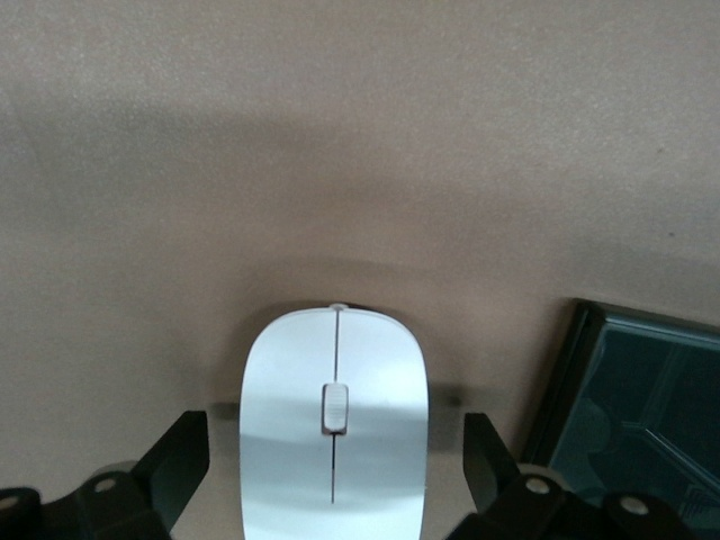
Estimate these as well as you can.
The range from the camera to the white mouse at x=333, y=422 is 12.2 centimeters.
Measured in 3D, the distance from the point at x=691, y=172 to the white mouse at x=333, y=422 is 12.8 centimeters.
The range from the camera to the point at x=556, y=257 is 13.5 centimeters.
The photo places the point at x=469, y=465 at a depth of 14.3 centimeters.
